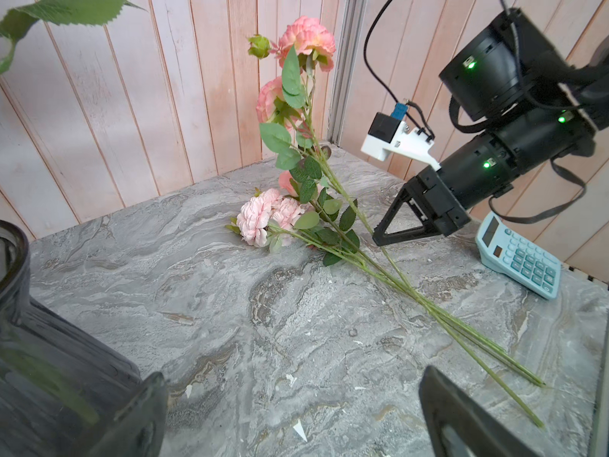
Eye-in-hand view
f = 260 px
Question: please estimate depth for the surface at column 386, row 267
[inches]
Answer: Roughly 17.7 in.

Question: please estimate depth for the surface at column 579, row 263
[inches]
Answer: Roughly 21.1 in.

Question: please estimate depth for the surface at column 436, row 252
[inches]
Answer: Roughly 19.1 in.

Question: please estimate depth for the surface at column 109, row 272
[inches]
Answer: Roughly 15.0 in.

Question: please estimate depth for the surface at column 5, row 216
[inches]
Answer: Roughly 14.3 in.

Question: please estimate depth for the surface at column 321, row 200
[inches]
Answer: Roughly 18.2 in.

